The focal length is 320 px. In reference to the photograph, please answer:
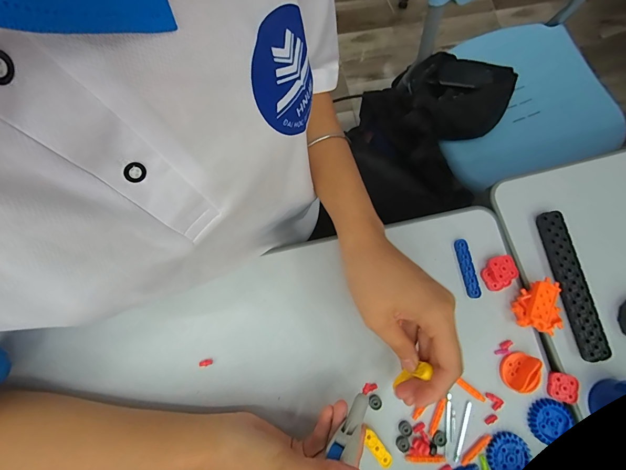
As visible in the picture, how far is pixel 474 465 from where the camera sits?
0.981 ft

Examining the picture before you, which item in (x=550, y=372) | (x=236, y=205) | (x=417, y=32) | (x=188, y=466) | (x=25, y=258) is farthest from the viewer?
(x=417, y=32)

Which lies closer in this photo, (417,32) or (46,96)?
(46,96)

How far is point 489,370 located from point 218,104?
340 mm

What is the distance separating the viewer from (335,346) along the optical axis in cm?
31.9

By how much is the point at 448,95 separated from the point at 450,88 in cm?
1.6

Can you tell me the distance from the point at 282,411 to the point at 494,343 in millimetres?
224

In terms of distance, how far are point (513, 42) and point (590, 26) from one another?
79.4 centimetres

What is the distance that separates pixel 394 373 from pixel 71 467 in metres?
0.280

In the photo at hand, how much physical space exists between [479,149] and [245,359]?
2.230 feet

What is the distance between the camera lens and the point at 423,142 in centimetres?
70.0

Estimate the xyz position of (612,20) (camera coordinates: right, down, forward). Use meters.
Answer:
(1.215, -0.868, 1.295)

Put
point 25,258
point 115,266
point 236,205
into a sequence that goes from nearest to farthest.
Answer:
point 25,258, point 115,266, point 236,205

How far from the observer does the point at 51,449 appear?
0.823 feet

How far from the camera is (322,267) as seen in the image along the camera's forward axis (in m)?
0.337

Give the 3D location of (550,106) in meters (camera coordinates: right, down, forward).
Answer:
(0.527, -0.285, 0.707)

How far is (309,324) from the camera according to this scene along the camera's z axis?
325 mm

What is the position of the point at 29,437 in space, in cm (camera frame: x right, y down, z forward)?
(-22.3, 15.9, 25.1)

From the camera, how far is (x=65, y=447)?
0.831 ft

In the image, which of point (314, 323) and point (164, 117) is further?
point (314, 323)

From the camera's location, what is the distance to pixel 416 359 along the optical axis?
269 mm

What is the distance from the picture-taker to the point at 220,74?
16.3 cm

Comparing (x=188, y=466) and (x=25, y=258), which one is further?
(x=188, y=466)
